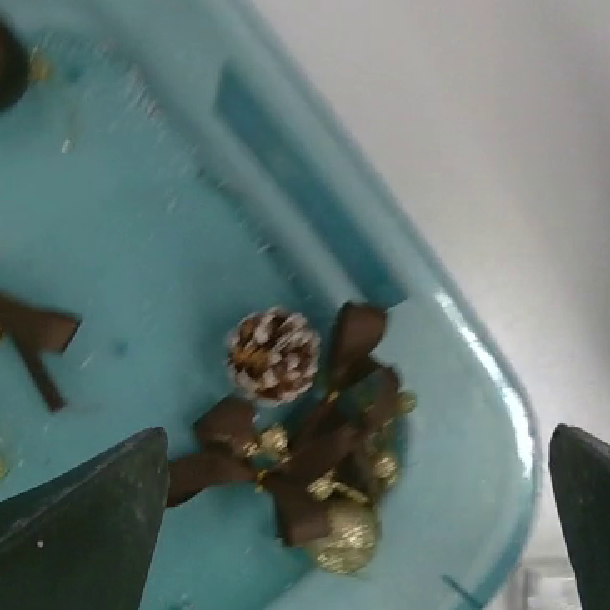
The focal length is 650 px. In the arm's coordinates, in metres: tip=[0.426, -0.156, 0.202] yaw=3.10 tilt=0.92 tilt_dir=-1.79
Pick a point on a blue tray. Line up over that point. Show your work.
Blue tray: at (207, 200)
Going straight down, the gripper lands at: (282, 407)
Gap right in the image: about -0.036 m
Gap up in the image: about 0.103 m
Image right, in the arm's axes = (cos(yaw), sin(yaw)) = (cos(3.10), sin(3.10)) = (-0.999, 0.042)
Image up, in the arm's axes = (-sin(yaw), cos(yaw)) = (-0.042, -0.999)
Move = gap right * image right + gap up * image up = -0.036 * (-0.999, 0.042) + 0.103 * (-0.042, -0.999) = (0.032, -0.104) m
New position = tip + move = (0.426, -0.156) + (0.032, -0.104) = (0.458, -0.260) m
Length of the move = sqrt(0.032^2 + (-0.104)^2) = 0.109 m
Already lined up (within 0.02 m)? 0.109 >= 0.02, so no
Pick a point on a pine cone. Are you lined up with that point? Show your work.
Pine cone: at (274, 347)
Going straight down, the gripper lands at: (282, 407)
Gap right in the image: about -0.005 m
Gap up in the image: about 0.029 m
Image right, in the arm's axes = (cos(yaw), sin(yaw)) = (cos(3.10), sin(3.10)) = (-0.999, 0.042)
Image up, in the arm's axes = (-sin(yaw), cos(yaw)) = (-0.042, -0.999)
Move = gap right * image right + gap up * image up = -0.005 * (-0.999, 0.042) + 0.029 * (-0.042, -0.999) = (0.004, -0.029) m
New position = tip + move = (0.426, -0.156) + (0.004, -0.029) = (0.430, -0.185) m
Length of the move = sqrt(0.004^2 + (-0.029)^2) = 0.029 m
Lined up (within 0.02 m)? 0.029 >= 0.02, so no
